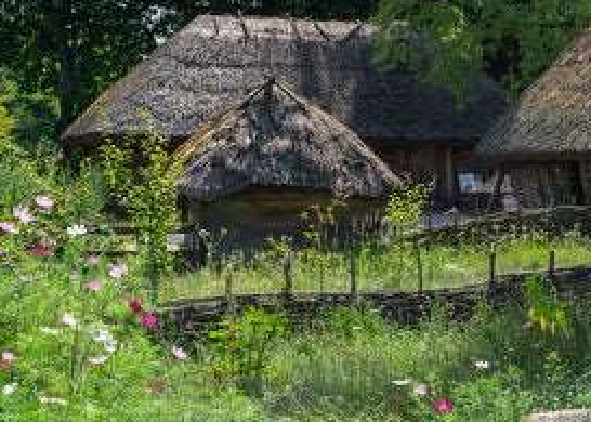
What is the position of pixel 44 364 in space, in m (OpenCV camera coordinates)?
(-1.04, 0.64, 5.92)

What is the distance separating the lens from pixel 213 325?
36.8 ft

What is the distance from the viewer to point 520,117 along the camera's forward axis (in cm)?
2303

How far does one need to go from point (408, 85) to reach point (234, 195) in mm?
11870

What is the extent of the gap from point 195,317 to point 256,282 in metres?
3.11

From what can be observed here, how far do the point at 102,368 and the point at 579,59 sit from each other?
18075 mm

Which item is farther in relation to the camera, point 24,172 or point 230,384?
point 24,172

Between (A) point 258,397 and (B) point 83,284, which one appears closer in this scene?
(B) point 83,284

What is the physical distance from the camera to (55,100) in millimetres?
47367

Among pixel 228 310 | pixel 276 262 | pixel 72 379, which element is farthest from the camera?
pixel 276 262

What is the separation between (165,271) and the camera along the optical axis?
48.6 ft

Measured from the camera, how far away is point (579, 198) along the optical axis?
72.8 feet

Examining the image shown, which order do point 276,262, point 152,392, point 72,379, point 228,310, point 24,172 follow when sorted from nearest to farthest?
point 72,379
point 152,392
point 228,310
point 276,262
point 24,172

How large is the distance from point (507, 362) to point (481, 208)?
19.0 metres

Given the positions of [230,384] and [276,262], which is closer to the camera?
[230,384]

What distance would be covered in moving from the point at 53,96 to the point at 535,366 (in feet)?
117

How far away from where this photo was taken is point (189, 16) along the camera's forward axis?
38.6 m

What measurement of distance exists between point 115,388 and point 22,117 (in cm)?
4298

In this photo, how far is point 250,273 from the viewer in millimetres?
15151

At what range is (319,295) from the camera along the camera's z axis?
38.5ft

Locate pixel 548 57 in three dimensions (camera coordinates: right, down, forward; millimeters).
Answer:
(5409, -3281, 28876)

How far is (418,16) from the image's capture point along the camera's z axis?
97.1ft

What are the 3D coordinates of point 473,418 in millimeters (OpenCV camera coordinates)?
(864, 1010, 6689)
